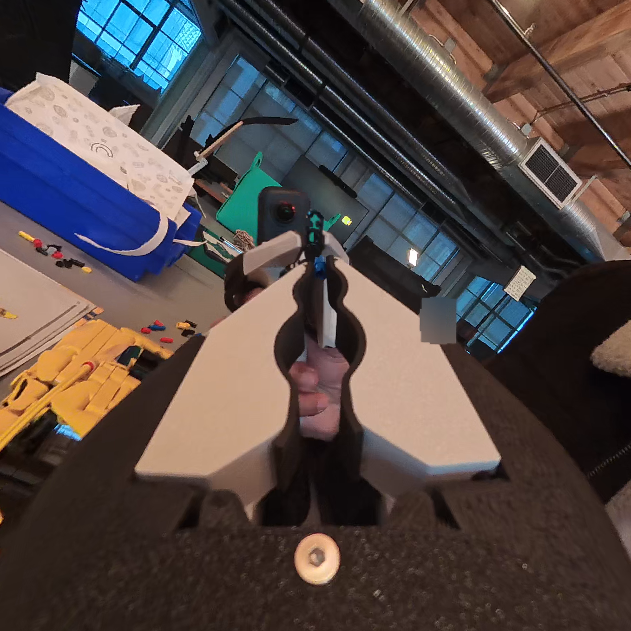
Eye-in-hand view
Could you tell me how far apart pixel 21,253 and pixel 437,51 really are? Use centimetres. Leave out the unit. 385.6
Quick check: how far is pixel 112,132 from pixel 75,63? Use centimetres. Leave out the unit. 509.1
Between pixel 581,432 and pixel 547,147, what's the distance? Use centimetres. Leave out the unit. 408.0
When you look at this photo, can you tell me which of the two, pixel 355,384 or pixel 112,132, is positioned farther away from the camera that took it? pixel 112,132
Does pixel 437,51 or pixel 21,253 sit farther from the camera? pixel 437,51
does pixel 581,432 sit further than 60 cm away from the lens No
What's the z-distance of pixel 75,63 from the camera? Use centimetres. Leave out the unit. 422.1
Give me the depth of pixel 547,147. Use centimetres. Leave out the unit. 343.4
